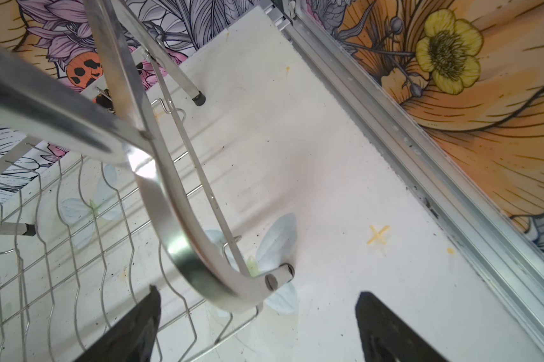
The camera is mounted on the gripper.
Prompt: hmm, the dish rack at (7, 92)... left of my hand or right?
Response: left

